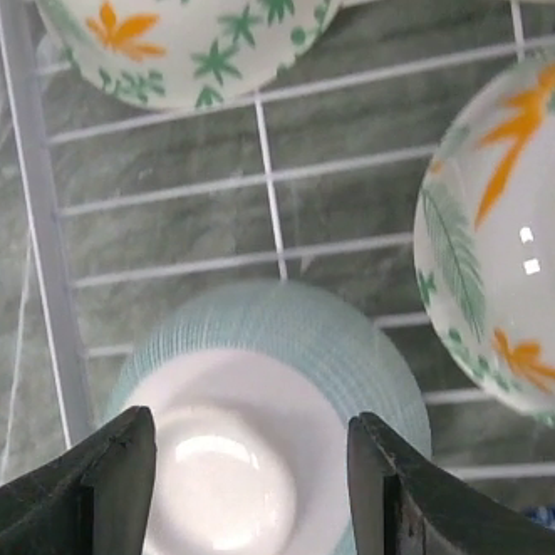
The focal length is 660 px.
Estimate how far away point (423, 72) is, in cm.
25.0
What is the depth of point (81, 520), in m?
0.091
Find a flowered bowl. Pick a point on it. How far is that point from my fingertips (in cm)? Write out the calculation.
Where the fingertips would meet: at (262, 418), depth ≈ 14.9 cm
Flowered bowl: at (168, 25), depth ≈ 19.0 cm
Forward = object depth − fingertip depth = 19.0 − 14.9 = 4.1 cm
Right of the fingertips ≈ -2.8 cm
Down from the fingertips ≈ -10.9 cm
Distance = √(forward² + right² + down²) = √(4.1² + (-2.8)² + (-10.9)²) = 12.0 cm
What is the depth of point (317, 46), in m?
0.259
